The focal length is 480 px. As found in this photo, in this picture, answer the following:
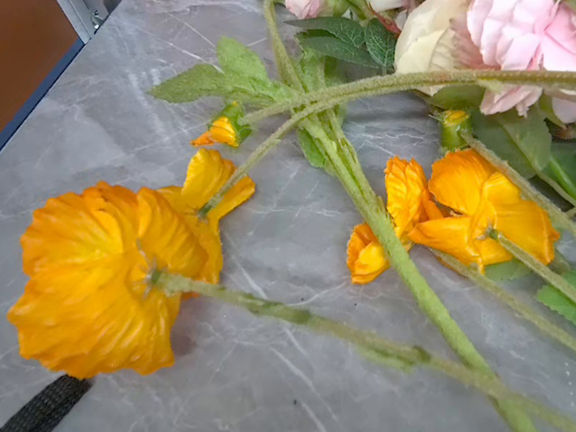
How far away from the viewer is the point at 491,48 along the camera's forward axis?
0.507 feet

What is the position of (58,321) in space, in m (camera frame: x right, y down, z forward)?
(-0.064, 0.029, 0.164)

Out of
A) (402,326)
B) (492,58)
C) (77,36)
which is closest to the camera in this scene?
(492,58)

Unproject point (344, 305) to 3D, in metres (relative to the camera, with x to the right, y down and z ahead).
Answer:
(0.024, 0.034, 0.196)

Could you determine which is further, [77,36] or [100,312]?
[77,36]

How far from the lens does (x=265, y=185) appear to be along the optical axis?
9.89 inches

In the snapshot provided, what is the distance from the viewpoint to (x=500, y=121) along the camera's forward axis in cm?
18.5

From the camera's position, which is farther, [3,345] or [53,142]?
[53,142]

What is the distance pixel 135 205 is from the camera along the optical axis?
0.181m

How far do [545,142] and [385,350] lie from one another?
10.2 cm

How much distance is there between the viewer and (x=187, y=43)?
360 mm

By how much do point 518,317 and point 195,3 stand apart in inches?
13.18

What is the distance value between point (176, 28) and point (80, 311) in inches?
10.44

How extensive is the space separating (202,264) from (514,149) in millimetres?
133

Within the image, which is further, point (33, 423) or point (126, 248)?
point (33, 423)

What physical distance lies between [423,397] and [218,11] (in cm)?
31.1

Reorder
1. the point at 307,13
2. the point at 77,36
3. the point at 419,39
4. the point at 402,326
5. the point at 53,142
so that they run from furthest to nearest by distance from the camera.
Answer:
the point at 77,36
the point at 53,142
the point at 307,13
the point at 419,39
the point at 402,326

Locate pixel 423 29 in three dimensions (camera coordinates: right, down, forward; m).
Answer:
(0.063, -0.081, 0.210)

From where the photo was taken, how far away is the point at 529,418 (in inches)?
5.75

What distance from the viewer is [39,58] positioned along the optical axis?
442 mm

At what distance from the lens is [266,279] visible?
215mm

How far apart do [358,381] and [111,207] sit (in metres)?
0.100

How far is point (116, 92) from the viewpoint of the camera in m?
0.341
